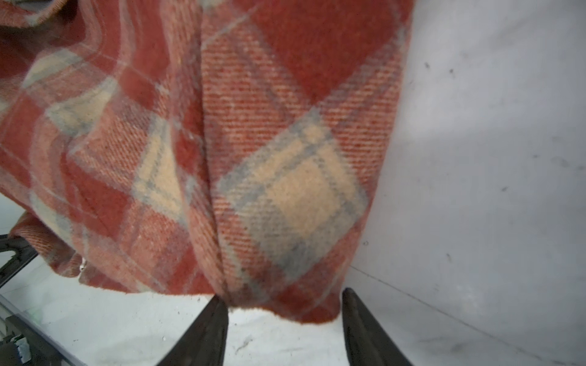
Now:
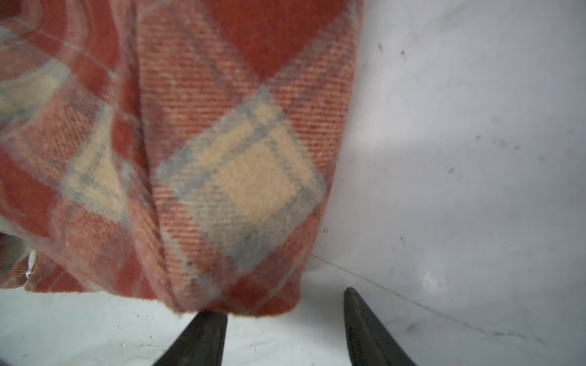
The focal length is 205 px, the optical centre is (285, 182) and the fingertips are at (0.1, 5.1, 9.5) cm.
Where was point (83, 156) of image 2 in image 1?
[144, 165]
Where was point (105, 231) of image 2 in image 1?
[168, 228]
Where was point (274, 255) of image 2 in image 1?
[319, 266]
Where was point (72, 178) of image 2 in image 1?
[140, 184]
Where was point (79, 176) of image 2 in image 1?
[144, 182]
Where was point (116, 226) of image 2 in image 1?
[176, 225]
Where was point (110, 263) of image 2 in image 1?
[172, 256]
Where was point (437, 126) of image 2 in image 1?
[488, 144]
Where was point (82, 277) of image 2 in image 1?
[142, 275]
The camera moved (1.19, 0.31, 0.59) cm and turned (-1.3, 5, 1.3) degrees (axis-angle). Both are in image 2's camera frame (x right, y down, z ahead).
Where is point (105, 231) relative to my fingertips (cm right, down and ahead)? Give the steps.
Match in image 1: (168, 228)
Lens distortion: small
Without the rotation = (168, 228) rotated by (1.3, -5, -1.3) degrees = (145, 229)
Disparity in x = 145 - 105 = 40 px
Pixels from centre = 145 - 285 = -140 px
Depth = (focal length * move right - pixels from centre * move ahead) / disparity = (205 * 1.19 - (-140) * 0.59) / 40 = (243.95 - (-82.6)) / 40 = 326.55 / 40 = 8.2 cm
Right of the camera: about -7.2 cm
Down from the camera: about 1.8 cm
From the fingertips = (right, down, depth) - fingertips = (-7.2, 1.8, 8.2) - (0.1, 5.1, 9.5) = (-7.3, -3.3, -1.3) cm
Between the fingers? no
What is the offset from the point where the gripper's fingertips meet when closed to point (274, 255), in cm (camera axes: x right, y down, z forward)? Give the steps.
Match in image 1: (319, 266)
Lens distortion: small
Without the rotation = (319, 266) rotated by (1.3, -5, -1.3) degrees = (302, 259)
Disparity in x = 302 - 274 = 28 px
Pixels from centre = 302 - 285 = 17 px
Depth = (focal length * move right - pixels from centre * move ahead) / disparity = (205 * 1.19 - 17 * 0.59) / 28 = (243.95 - 10.03) / 28 = 233.92 / 28 = 8.4 cm
Right of the camera: about -0.5 cm
Down from the camera: about 2.8 cm
From the fingertips = (right, down, depth) - fingertips = (-0.5, 2.8, 8.4) - (0.1, 5.1, 9.5) = (-0.6, -2.3, -1.1) cm
Between the fingers? no
